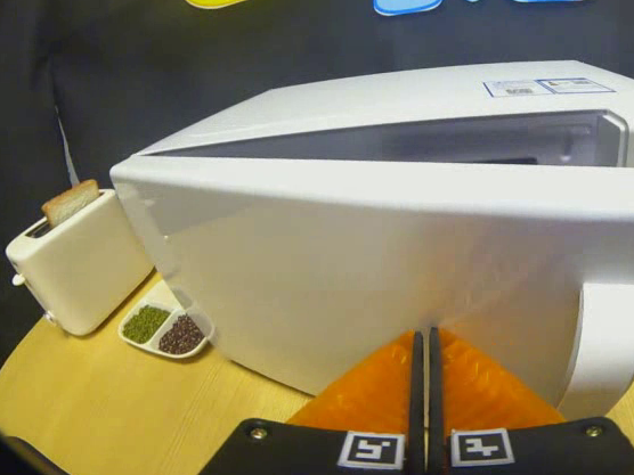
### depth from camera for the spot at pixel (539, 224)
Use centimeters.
9.6 centimeters

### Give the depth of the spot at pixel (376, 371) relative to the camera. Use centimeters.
12.0 centimeters

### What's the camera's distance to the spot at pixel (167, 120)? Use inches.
26.7 inches

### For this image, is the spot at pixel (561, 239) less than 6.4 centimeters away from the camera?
nope

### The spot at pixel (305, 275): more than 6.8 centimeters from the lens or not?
yep

